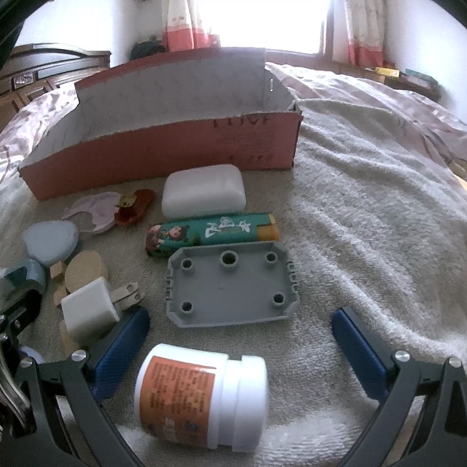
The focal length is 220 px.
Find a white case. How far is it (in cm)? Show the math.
Location: (212, 190)
Edge pixels: (162, 195), (243, 187)
Span in pixels = sqrt((243 - 162)^2 + (195 - 187)^2) = 81 px
True span: about 5.2 cm
Distance = focal length * true span / span in pixels = 220 * 5.2 / 81 = 14.1 cm
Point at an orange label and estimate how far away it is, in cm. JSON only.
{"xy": [176, 389], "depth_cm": 5.5}
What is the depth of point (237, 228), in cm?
12.5
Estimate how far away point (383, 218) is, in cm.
14.3
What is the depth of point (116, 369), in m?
0.068
